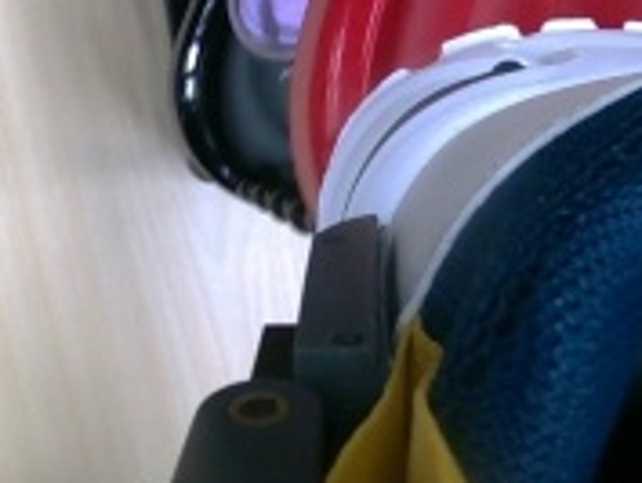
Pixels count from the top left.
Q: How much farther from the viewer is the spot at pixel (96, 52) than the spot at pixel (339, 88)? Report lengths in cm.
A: About 27.9 cm
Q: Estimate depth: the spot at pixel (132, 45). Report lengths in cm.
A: About 47.1 cm
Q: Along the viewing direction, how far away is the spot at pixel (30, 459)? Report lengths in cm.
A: About 50.1 cm
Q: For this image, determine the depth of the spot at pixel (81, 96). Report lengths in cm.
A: About 46.9 cm
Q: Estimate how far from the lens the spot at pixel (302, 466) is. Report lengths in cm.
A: About 6.7 cm
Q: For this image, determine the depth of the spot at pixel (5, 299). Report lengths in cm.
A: About 47.9 cm
